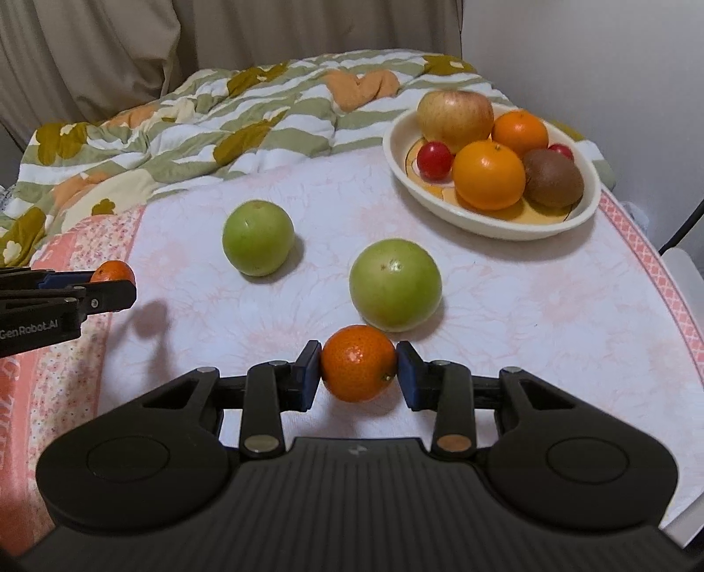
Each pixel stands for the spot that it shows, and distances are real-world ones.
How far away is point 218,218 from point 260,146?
370 mm

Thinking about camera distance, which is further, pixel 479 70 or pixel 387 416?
pixel 479 70

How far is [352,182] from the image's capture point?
0.290 m

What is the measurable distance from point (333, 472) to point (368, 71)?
1.071 meters

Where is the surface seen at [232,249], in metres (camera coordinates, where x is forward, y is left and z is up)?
(0.213, 0.085, 0.015)

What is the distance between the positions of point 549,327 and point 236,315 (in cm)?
21.4

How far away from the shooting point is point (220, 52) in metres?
1.044

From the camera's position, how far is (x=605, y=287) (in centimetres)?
20.1

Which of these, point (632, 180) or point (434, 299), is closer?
point (434, 299)

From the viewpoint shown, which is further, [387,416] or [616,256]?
[616,256]

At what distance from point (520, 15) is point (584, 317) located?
101.6 centimetres

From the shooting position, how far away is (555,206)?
232 mm

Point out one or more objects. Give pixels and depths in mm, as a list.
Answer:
- bed sheet [528,317]: 197 mm
- white fruit dish [493,227]: 203 mm

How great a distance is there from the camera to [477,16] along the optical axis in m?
0.887

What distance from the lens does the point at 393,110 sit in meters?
0.746

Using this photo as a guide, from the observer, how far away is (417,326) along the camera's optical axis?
0.202 meters

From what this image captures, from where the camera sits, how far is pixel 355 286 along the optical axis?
182 mm

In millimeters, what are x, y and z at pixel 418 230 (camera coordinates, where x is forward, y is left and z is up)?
(249, -48, 31)
